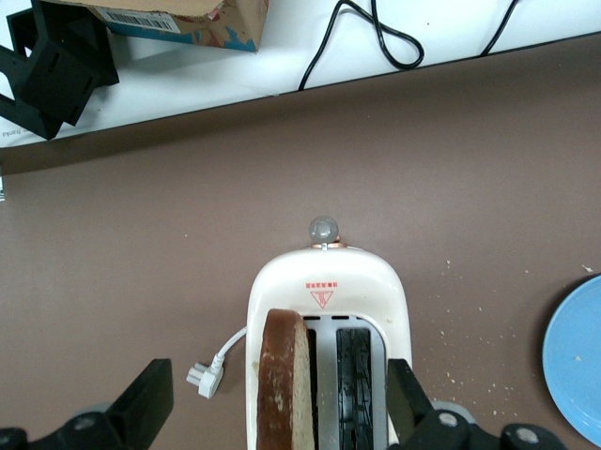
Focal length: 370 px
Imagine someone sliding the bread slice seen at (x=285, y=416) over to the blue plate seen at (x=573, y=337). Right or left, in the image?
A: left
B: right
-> B
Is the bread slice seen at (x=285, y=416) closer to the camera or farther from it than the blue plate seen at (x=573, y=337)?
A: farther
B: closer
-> B
